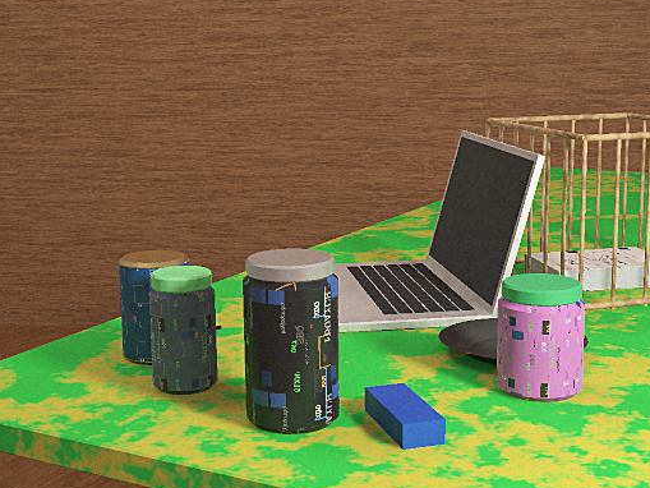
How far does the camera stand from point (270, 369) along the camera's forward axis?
91.0cm

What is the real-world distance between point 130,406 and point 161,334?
7.3 cm

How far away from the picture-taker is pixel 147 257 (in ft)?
3.696

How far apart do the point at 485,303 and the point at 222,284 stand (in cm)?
38.9

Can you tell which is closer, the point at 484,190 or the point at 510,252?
the point at 510,252

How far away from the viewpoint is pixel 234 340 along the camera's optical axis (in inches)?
47.51

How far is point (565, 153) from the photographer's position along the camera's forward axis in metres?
1.312

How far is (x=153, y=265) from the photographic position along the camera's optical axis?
1.098 m

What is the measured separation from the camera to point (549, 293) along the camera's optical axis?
3.186 ft

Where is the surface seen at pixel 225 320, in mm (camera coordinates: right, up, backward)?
(-121, -92, -1293)

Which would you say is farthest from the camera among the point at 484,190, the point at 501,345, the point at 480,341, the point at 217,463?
the point at 484,190

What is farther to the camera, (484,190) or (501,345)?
(484,190)

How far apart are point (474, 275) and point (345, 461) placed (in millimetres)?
525

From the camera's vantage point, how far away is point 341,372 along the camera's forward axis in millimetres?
1089

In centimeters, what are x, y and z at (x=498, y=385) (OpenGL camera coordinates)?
(16.6, -13.5, -102.1)

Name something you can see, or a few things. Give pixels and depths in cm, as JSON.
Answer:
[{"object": "jar", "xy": [291, 340], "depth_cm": 90.1}, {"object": "block", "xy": [405, 415], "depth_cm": 90.1}, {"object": "laptop", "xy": [456, 248], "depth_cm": 143.4}]

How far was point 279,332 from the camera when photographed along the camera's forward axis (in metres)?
0.901

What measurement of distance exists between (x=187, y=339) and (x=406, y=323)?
1.048ft
